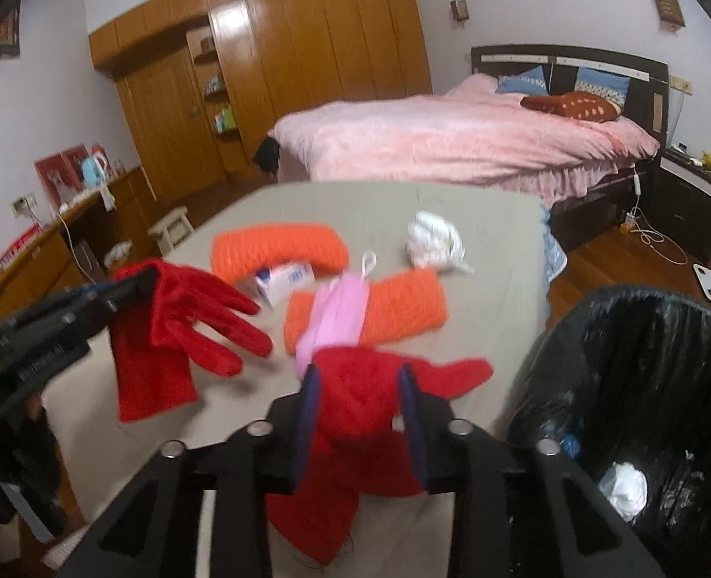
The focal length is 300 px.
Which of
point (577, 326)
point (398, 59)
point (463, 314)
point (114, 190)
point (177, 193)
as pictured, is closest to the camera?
point (577, 326)

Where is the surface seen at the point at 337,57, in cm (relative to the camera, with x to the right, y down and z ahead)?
(-19.9, -251.4, 251.1)

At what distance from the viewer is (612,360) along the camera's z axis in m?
0.187

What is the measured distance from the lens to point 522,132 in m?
0.744

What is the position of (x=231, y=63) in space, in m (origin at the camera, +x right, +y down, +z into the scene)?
(-1.249, -2.272, 2.165)

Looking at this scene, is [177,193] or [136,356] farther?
[177,193]

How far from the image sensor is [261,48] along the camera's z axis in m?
2.184

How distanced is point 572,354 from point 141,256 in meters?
2.036

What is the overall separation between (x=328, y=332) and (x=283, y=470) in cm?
14.2

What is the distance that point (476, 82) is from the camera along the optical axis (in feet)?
6.320

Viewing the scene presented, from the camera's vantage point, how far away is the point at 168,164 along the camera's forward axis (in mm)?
2896

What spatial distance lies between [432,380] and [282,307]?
17.4cm

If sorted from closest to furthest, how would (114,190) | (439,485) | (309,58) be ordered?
(439,485) → (114,190) → (309,58)

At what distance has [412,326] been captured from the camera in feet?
0.723

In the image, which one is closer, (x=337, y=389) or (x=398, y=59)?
(x=337, y=389)

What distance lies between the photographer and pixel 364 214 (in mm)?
410

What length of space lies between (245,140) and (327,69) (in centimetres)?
116.6

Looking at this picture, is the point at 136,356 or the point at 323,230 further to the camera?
the point at 323,230

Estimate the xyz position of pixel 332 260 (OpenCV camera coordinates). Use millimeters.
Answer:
(-23, -28, 293)

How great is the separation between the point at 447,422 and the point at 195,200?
11.656ft

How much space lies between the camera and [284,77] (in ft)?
8.096

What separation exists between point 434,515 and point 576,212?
1.165 m

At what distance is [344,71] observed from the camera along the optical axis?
2635 mm
